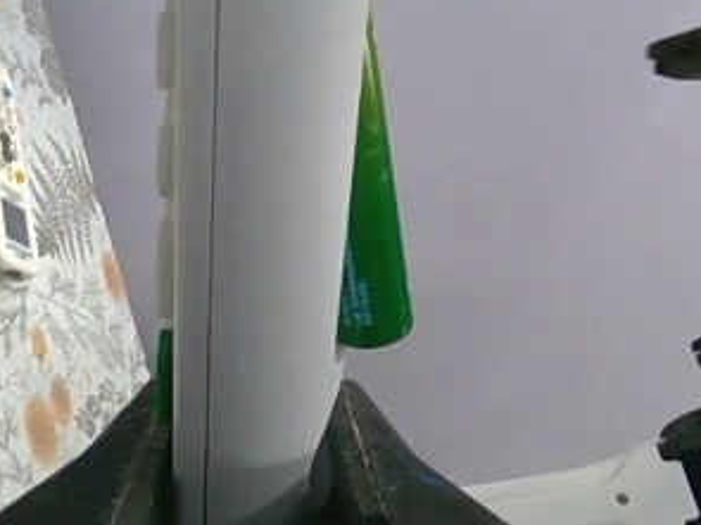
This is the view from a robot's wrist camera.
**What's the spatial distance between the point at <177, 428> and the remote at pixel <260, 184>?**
0.030 m

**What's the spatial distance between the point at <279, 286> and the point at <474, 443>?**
0.744 m

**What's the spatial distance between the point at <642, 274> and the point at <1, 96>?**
0.523 m

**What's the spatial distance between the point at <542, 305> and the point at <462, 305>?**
0.066 m

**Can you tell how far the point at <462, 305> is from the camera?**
0.793 m

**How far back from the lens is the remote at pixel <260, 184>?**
0.087 m

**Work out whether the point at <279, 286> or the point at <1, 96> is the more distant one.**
the point at <1, 96>

